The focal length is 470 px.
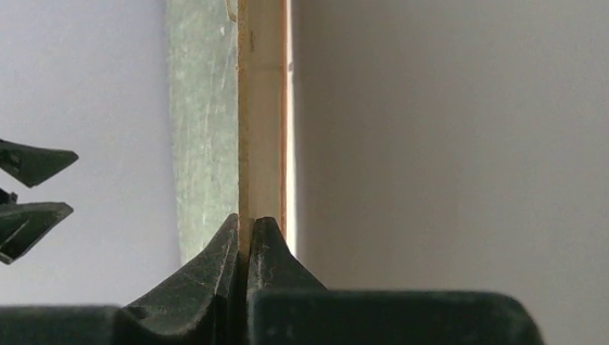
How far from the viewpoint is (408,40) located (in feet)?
0.920

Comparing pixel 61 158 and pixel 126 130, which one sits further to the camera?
pixel 126 130

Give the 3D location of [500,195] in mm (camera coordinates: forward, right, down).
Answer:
(235, 94, 11)

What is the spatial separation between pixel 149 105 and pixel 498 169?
29.43 inches

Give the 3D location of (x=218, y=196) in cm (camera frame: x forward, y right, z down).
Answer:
(64.2, -11.9, 3.4)

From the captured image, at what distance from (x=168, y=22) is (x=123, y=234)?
0.399 metres

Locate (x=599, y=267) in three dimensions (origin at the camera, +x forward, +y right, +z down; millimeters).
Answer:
(197, 118, 38)

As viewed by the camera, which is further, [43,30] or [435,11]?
[43,30]

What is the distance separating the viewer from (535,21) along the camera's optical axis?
21.0 centimetres

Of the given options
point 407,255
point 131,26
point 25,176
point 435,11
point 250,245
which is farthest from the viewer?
point 131,26

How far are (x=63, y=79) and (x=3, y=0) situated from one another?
0.505ft

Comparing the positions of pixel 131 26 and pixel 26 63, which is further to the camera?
pixel 131 26

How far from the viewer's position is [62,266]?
2.685 feet

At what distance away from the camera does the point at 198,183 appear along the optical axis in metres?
0.731

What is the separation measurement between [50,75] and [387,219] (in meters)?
0.706

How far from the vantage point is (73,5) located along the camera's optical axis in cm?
78.5

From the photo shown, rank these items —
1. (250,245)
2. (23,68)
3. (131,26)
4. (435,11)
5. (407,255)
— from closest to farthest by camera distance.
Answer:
(250,245) → (435,11) → (407,255) → (23,68) → (131,26)

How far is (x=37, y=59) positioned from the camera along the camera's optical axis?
767 mm

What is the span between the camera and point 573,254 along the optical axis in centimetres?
20.6

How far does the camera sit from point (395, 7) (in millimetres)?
288

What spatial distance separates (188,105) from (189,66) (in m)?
0.064

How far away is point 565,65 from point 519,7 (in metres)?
0.035

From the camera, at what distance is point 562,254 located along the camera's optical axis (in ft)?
0.688
